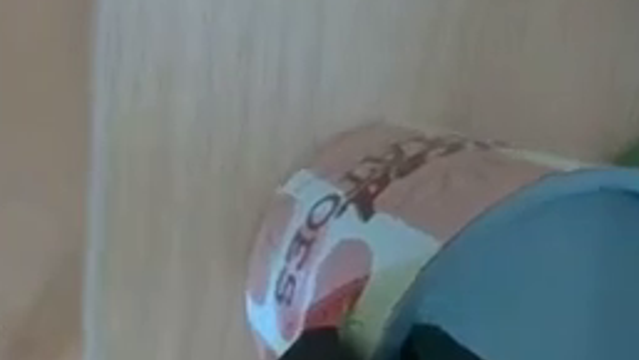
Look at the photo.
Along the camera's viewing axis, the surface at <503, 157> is 5 inches out.
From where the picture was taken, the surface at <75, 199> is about 11 inches away.
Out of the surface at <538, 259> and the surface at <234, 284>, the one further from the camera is the surface at <234, 284>.
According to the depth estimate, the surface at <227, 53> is 6 inches from the camera.
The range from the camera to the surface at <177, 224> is 6 inches.
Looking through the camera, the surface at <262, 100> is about 6 inches away.
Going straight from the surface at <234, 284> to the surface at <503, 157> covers 2 inches.
